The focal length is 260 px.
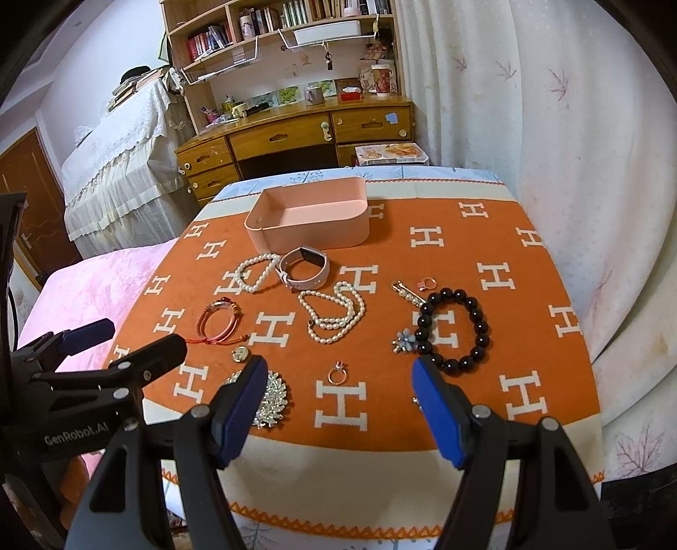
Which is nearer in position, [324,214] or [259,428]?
[259,428]

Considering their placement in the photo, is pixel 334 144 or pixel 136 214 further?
pixel 136 214

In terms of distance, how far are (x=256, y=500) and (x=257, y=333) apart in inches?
7.07

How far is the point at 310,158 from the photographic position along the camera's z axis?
4.270 ft

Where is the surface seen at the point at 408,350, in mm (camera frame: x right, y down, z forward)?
(63, 54, 229)

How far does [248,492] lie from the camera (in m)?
0.166

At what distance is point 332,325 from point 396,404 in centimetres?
10.4

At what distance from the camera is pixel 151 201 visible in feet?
3.726

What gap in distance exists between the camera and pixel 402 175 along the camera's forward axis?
481mm

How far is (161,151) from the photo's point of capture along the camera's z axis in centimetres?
102.9

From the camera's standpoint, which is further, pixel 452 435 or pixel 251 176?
pixel 251 176

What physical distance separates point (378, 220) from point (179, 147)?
141.1 cm

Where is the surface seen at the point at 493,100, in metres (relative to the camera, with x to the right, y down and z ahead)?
(0.336, -0.415, 0.371)

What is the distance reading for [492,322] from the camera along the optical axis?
240 millimetres

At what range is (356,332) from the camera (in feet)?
0.858

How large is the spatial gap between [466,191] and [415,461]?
17.27 inches

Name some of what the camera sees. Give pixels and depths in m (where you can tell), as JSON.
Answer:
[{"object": "black bead bracelet", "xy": [455, 330]}, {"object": "empty pink box", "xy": [311, 215]}, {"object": "ring", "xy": [337, 372]}, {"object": "small hair clip", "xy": [408, 291], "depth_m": 0.282}]

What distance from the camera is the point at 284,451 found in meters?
0.191
